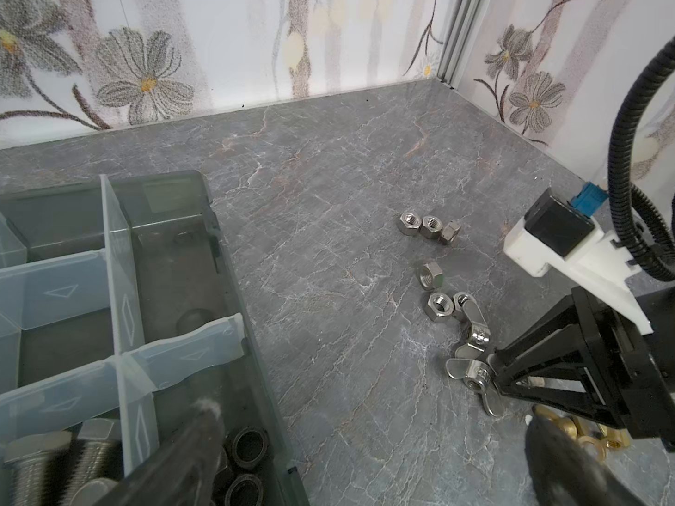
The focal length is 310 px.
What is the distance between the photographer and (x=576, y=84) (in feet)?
1.635

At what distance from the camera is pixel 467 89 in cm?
65.3

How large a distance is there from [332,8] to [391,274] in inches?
15.84

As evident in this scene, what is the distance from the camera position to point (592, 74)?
0.475 meters

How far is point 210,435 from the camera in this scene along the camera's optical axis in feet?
0.322

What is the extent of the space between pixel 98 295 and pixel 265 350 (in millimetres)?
116

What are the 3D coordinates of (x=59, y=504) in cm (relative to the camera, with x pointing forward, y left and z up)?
(17.2, 13.6, -11.6)

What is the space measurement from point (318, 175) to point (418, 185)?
0.129m

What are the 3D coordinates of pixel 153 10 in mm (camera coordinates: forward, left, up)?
(355, 196, 246)

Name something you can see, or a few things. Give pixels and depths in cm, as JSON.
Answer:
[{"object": "organizer box", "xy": [188, 262], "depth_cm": 27.5}]

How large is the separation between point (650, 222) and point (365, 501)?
231mm

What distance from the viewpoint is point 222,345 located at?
20.8 centimetres

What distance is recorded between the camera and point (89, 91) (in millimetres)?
368

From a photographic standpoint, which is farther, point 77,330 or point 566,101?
point 566,101

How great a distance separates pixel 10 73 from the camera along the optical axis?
0.328 metres

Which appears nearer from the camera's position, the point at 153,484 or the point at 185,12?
the point at 153,484

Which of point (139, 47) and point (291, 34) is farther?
point (291, 34)

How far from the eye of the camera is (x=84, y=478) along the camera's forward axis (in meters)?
0.174
